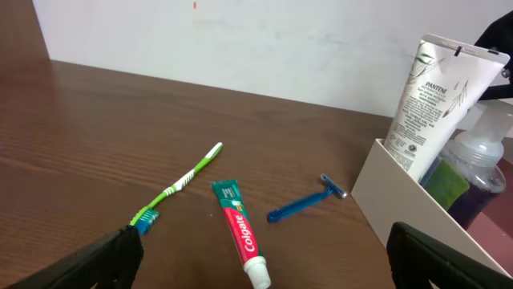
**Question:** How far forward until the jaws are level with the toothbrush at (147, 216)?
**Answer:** 145 mm ahead.

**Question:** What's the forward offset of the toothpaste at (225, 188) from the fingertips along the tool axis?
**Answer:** Approx. 197 mm.

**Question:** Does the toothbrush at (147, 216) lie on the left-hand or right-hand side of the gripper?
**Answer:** Left.

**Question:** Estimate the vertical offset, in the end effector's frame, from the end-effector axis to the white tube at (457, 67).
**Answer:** Move 33 mm up.

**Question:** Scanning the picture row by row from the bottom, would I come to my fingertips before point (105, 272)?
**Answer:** No.

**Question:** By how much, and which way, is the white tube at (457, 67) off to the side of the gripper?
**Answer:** 179 mm right, more or less.

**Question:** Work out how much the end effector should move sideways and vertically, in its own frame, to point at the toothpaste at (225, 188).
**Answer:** You'd move 41 mm left and 118 mm down.

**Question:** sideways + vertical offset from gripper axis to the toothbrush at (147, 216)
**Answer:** You'd move 119 mm left and 118 mm down.

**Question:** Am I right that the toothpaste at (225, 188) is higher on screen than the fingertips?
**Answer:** Yes.

